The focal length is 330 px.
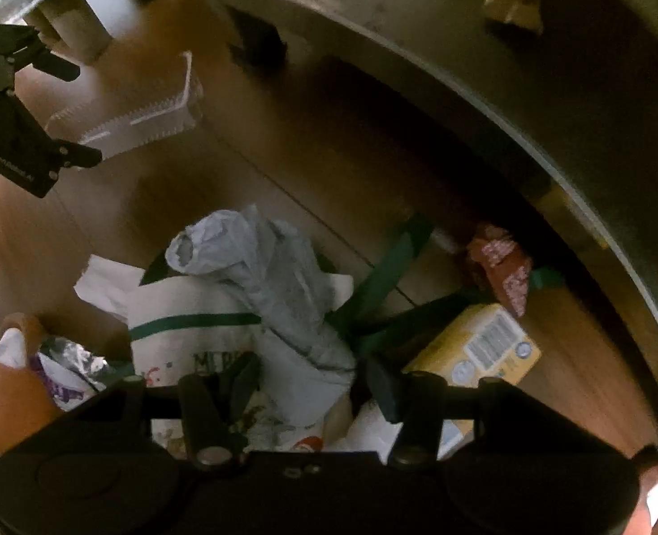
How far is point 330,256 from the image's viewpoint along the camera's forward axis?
0.212m

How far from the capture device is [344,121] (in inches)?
8.53

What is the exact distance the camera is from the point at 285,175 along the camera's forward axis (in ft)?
0.713

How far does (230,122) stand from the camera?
223 millimetres

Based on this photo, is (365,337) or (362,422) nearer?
(362,422)

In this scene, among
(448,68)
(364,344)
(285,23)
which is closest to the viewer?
(448,68)

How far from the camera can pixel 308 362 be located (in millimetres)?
165

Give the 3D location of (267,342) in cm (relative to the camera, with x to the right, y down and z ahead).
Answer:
(-3.1, 3.7, 16.1)

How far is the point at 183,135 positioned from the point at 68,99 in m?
0.192

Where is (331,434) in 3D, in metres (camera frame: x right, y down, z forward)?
(0.002, 0.099, 0.180)

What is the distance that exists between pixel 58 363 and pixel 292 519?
0.208 metres

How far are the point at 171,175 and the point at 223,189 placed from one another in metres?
0.047

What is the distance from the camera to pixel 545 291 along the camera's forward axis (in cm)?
19.9

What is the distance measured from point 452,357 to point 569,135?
0.387ft

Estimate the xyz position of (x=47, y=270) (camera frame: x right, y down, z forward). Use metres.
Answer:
(-0.267, 0.000, 0.232)

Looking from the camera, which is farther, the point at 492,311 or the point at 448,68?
the point at 492,311

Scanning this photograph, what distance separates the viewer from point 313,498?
44 mm

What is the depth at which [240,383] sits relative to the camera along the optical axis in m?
0.099

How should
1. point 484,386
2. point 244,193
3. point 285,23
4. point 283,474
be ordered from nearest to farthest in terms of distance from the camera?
1. point 283,474
2. point 484,386
3. point 285,23
4. point 244,193

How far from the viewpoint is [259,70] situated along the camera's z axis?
0.224 m

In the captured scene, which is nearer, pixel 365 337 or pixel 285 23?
pixel 285 23

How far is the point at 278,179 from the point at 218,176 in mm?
45

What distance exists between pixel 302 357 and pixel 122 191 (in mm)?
198
